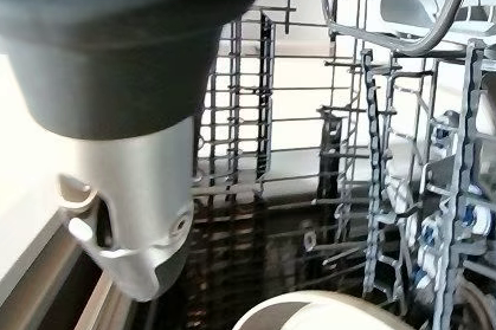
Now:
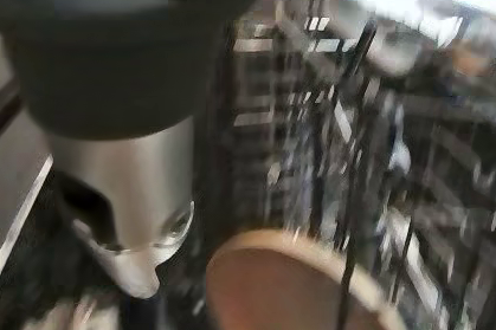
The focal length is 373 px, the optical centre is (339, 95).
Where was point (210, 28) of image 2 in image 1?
on the gripper
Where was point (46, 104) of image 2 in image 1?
on the gripper
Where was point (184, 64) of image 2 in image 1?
on the gripper
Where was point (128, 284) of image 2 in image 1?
on the gripper
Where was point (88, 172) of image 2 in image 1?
on the gripper
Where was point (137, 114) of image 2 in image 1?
on the gripper
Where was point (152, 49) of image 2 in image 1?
on the gripper
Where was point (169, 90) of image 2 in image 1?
on the gripper
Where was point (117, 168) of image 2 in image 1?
on the gripper
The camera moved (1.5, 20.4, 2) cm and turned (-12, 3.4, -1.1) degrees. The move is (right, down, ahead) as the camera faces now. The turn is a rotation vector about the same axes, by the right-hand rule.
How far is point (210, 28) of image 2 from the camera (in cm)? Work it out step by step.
In image 1: it moves with the camera, so can't triangulate
Estimated depth ≈ 6.1 cm
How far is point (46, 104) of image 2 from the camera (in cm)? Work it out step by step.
In image 1: it moves with the camera, so can't triangulate
Estimated depth ≈ 5.9 cm
